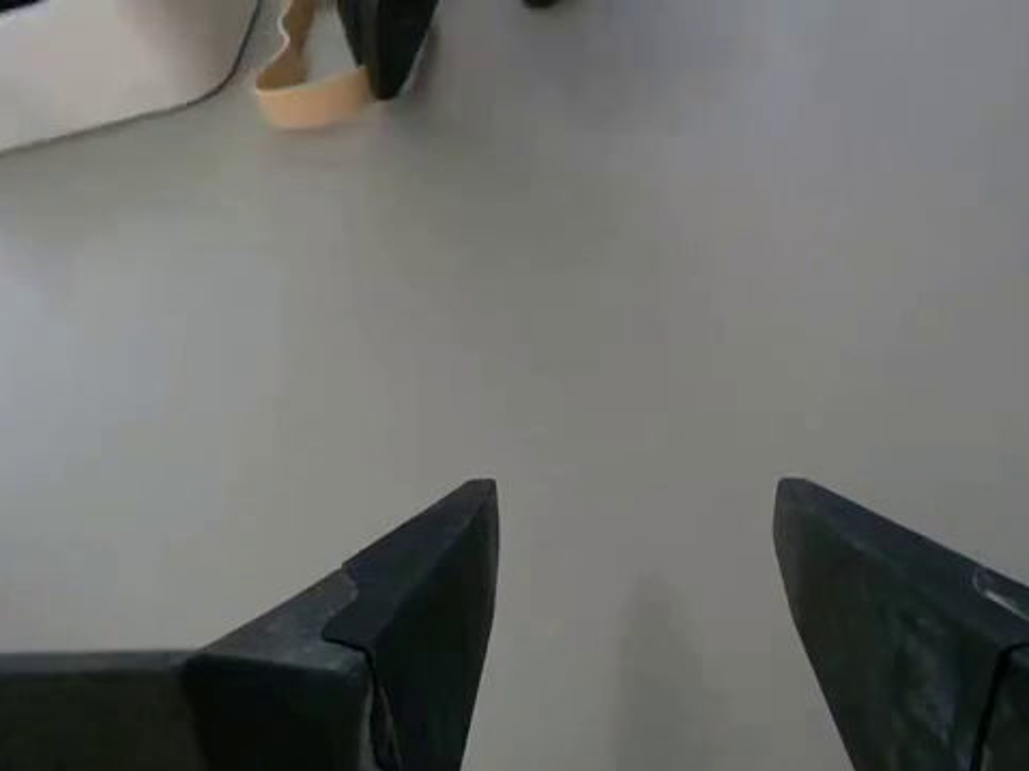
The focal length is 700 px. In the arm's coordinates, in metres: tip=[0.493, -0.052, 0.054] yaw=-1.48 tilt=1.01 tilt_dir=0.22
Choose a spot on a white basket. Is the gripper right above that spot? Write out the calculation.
White basket: pixel (46, 71)
Where the gripper would land: (666, 621)
Gap right in the image ≈ -0.245 m
Gap up in the image ≈ 0.243 m
Image right, in the arm's axes = (cos(yaw), sin(yaw)) = (cos(-1.48), sin(-1.48)) = (0.091, -0.996)
Image up, in the arm's axes = (-sin(yaw), cos(yaw)) = (0.996, 0.091)
Move = gap right × image right + gap up × image up = -0.245 × (0.091, -0.996) + 0.243 × (0.996, 0.091) = (0.220, 0.266) m
New position = tip + move = (0.493, -0.052) + (0.220, 0.266) = (0.713, 0.214) m
Length of the move = √(0.220² + 0.266²) = 0.345 m
Lined up (within 0.02 m)? 0.345 ≥ 0.02, so no
